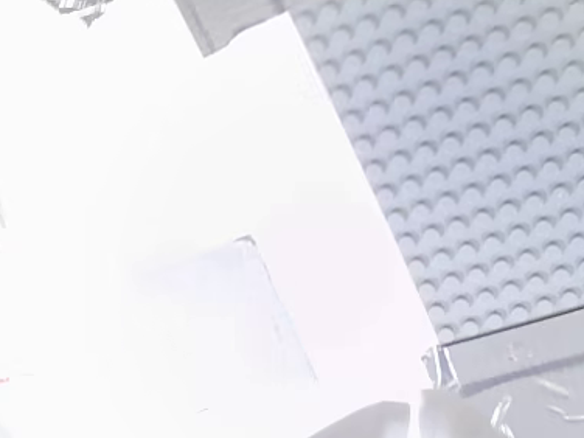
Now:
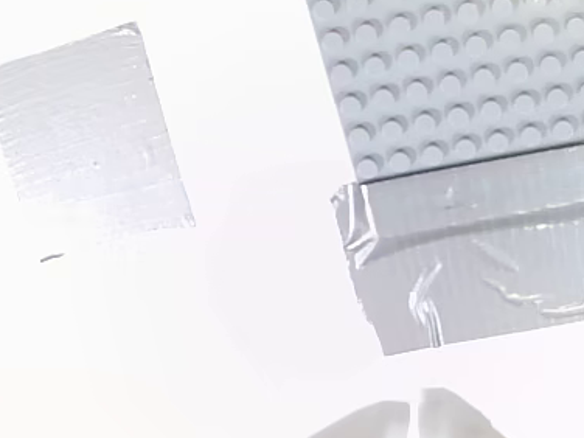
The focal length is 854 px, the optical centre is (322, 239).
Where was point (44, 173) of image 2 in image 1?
[190, 348]
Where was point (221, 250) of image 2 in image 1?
[338, 400]
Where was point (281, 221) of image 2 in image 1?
[383, 377]
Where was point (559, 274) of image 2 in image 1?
out of view
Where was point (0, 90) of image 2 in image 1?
[145, 287]
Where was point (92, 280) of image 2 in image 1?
[237, 426]
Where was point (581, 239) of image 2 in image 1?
out of view
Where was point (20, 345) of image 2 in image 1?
out of view
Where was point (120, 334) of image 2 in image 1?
out of view
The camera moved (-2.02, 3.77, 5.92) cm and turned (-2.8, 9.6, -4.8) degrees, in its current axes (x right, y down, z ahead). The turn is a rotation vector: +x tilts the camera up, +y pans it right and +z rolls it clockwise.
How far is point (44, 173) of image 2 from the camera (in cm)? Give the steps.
Same point in image 1: (190, 348)
Lens distortion: too large to triangulate
Depth by eye: about 23.1 cm
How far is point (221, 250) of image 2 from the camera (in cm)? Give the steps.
Same point in image 1: (338, 400)
Lens distortion: small
Corrected for the turn = (338, 400) rotated by (2.8, -9.6, 4.8) degrees = (183, 354)
Shift in y = 354 - 250 = 104 px
Pixels from centre = 354 - 239 = 115 px
Depth = (focal length * move down - pixels from centre * move ahead) / shift = (854 * 3.77 - 115 * 5.92) / 104 = (3219.58 - 680.8) / 104 = 2538.78 / 104 = 24.4 cm
